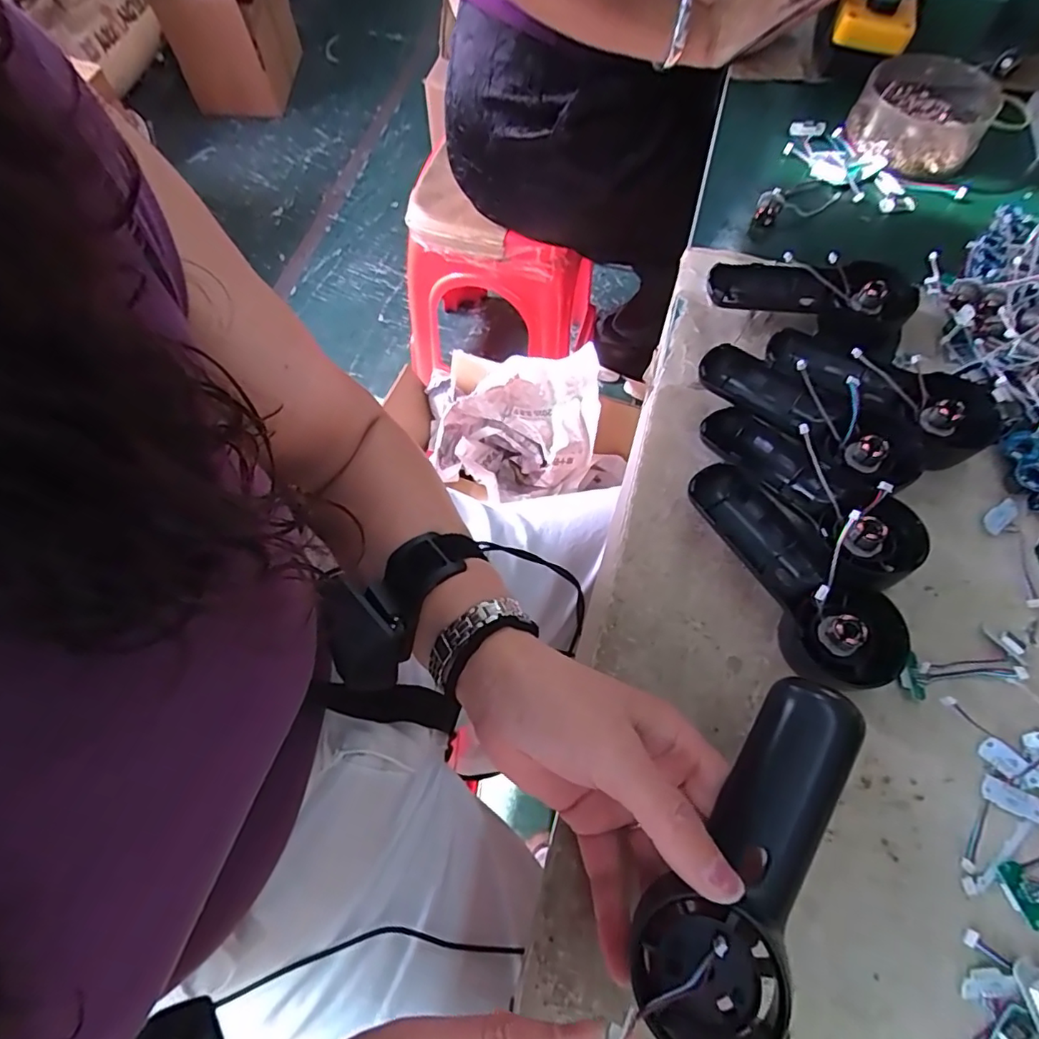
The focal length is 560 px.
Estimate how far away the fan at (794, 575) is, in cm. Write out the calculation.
Edges: (688, 489), (898, 677)
True size ≈ 17.2 cm
Apparent size = sqrt((898 - 688)^2 + (677 - 489)^2) = 282 px
Distance from the camera = focal length * true size / apparent size = 560 * 17.2 / 282 = 34.2 cm
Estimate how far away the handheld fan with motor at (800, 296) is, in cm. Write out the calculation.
Edges: (707, 283), (918, 295)
True size ≈ 16.2 cm
Apparent size = sqrt((918 - 707)^2 + (295 - 283)^2) = 211 px
Distance from the camera = focal length * true size / apparent size = 560 * 16.2 / 211 = 43.0 cm
